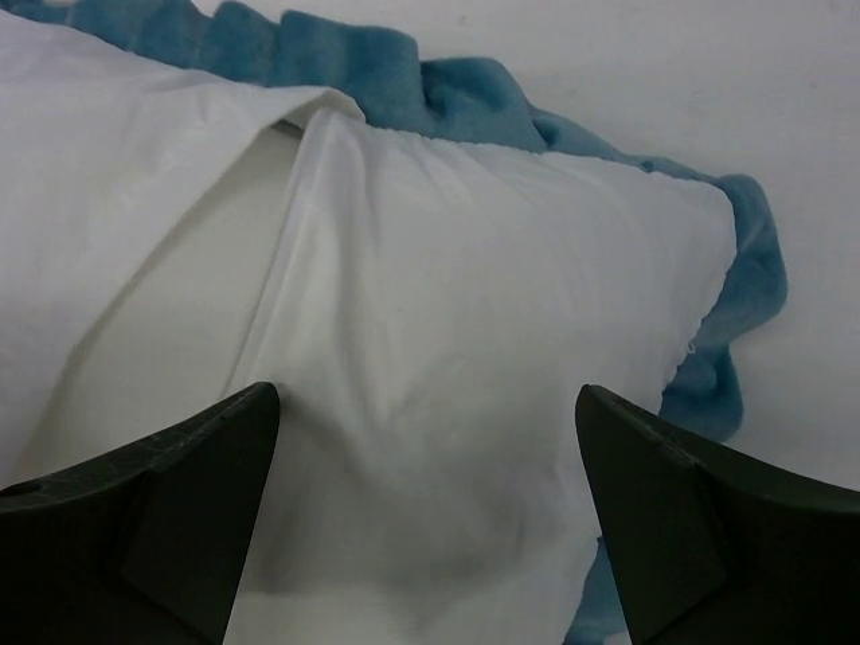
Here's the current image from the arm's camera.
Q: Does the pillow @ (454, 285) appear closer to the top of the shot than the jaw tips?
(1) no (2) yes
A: (2) yes
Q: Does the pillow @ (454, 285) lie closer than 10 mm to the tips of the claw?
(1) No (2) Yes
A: (1) No
